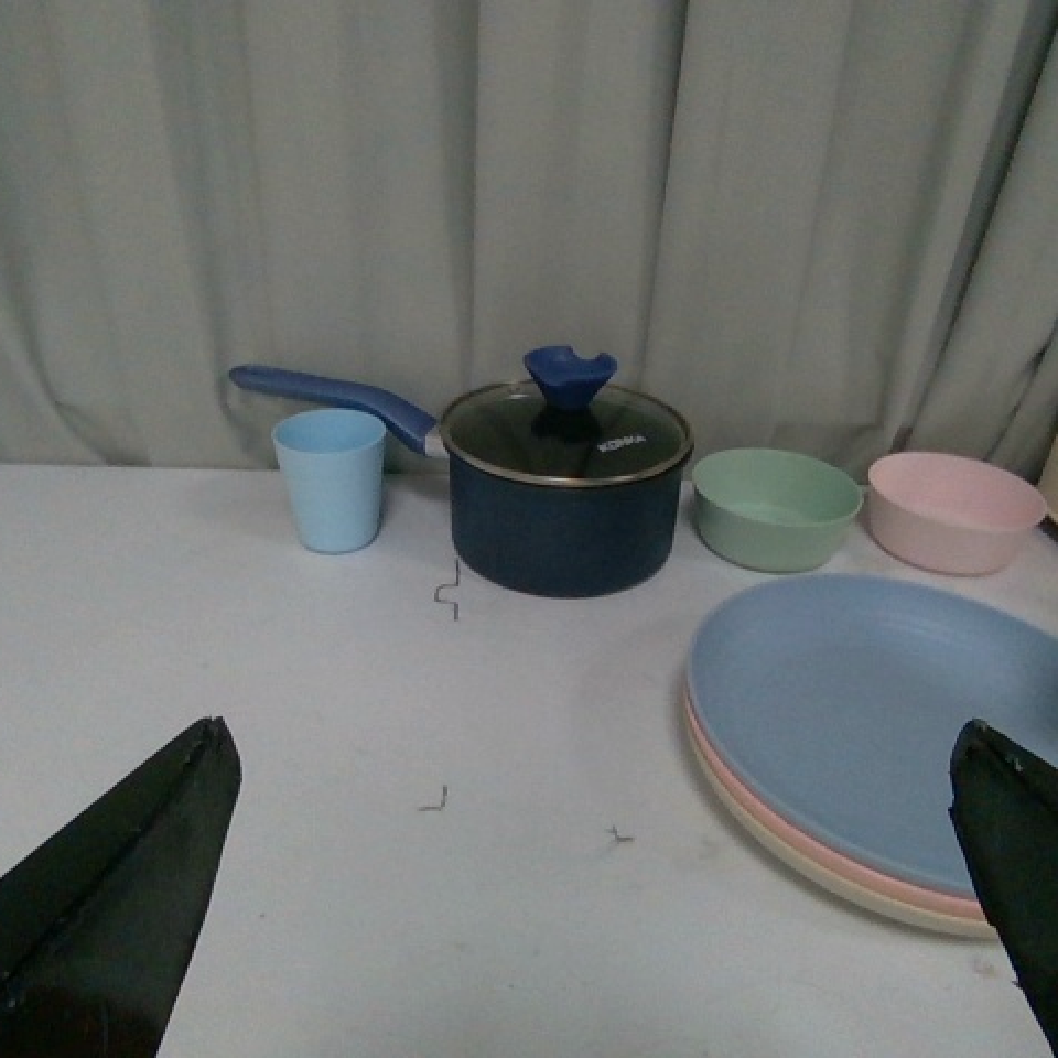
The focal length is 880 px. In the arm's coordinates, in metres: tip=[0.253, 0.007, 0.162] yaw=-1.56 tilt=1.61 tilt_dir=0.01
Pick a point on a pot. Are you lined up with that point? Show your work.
Pot: at (552, 519)
Spot straight below the gripper: below the image
Offset right in the image ≈ 0.033 m
Offset up in the image ≈ 0.409 m
Image right, in the arm's axes = (cos(yaw), sin(yaw)) = (cos(-1.56), sin(-1.56)) = (0.011, -1.000)
Image up, in the arm's axes = (-sin(yaw), cos(yaw)) = (1.000, 0.011)
Move = offset right · image right + offset up · image up = 0.033 · (0.011, -1.000) + 0.409 · (1.000, 0.011) = (0.409, -0.029) m
Goal = tip + move = (0.253, 0.007) + (0.409, -0.029) = (0.662, -0.022) m
Distance to move = √(0.409² + (-0.029)²) = 0.410 m
Lined up (within 0.02 m)? 0.410 ≥ 0.02, so no
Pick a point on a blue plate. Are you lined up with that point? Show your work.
Blue plate: at (836, 688)
Spot straight below the gripper: below the image
Offset right in the image ≈ 0.190 m
Offset up in the image ≈ 0.317 m
Image right, in the arm's axes = (cos(yaw), sin(yaw)) = (cos(-1.56), sin(-1.56)) = (0.011, -1.000)
Image up, in the arm's axes = (-sin(yaw), cos(yaw)) = (1.000, 0.011)
Move = offset right · image right + offset up · image up = 0.190 · (0.011, -1.000) + 0.317 · (1.000, 0.011) = (0.319, -0.187) m
Goal = tip + move = (0.253, 0.007) + (0.319, -0.187) = (0.572, -0.180) m
Distance to move = √(0.319² + (-0.187)²) = 0.370 m
Lined up (within 0.02 m)? 0.370 ≥ 0.02, so no
